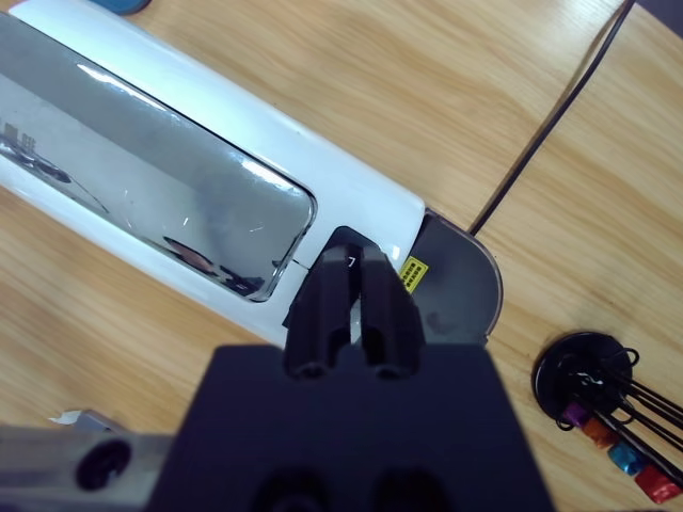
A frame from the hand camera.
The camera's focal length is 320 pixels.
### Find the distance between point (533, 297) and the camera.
The camera is 34.5cm from point (533, 297).

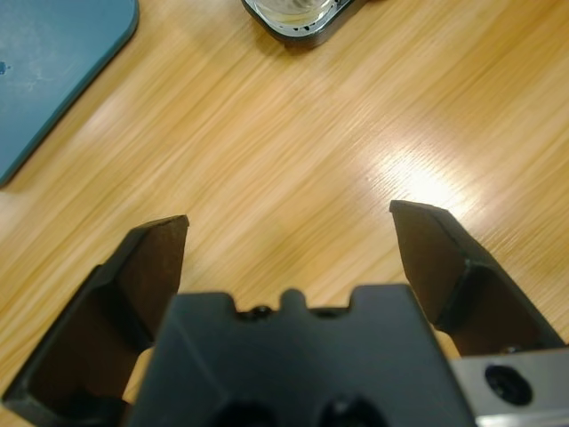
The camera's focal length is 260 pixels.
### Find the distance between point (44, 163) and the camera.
The camera is 24.1cm from point (44, 163).

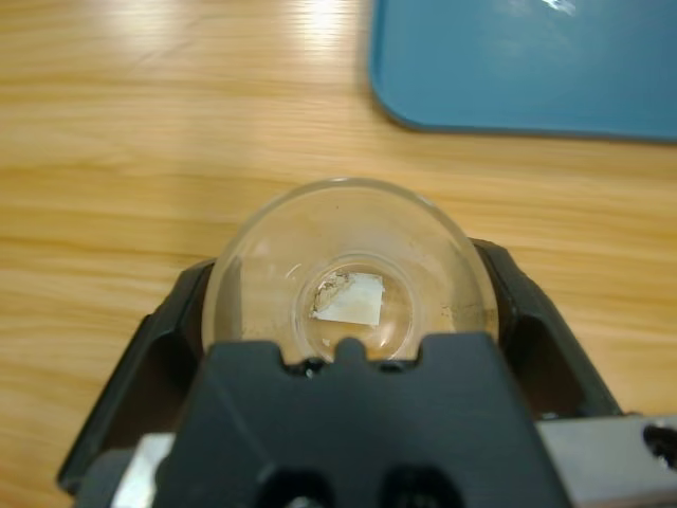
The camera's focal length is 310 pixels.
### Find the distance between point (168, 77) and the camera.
The camera is 18.6cm from point (168, 77).

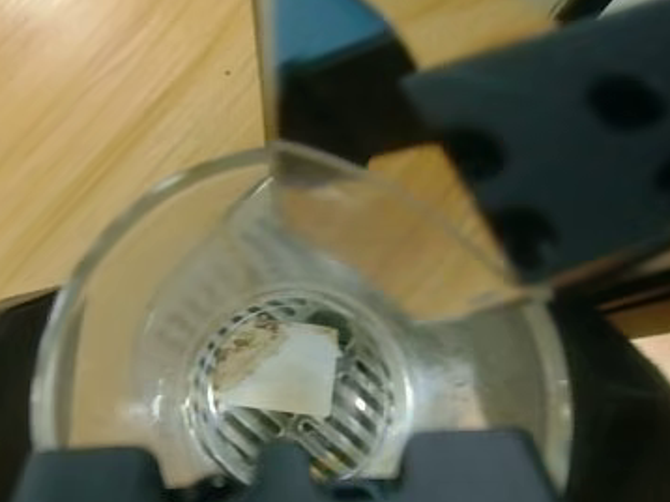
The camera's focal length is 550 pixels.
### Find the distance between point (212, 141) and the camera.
The camera is 19.7cm from point (212, 141).

